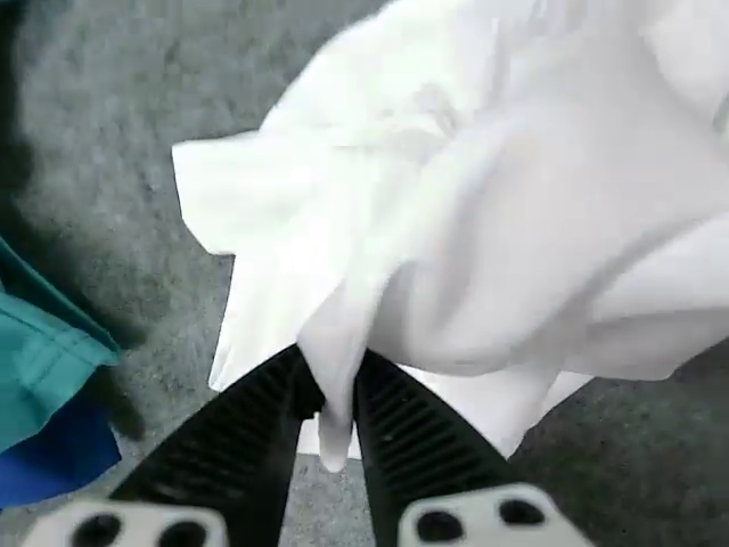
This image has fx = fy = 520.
line length pixel <635, 522> to pixel <260, 195> (centimeters)	18.1
pixel <313, 503> depth estimate (centimeters)	20.8
pixel <236, 108> distance to camera (centimeters)	19.8
distance camera to pixel <330, 104> (centimeters)	17.9
real distance pixel <236, 108> to pixel <115, 67> (centimeters)	5.2
pixel <635, 522> camera distance (centimeters)	18.9
pixel <260, 195> depth from viewpoint (centimeters)	18.6
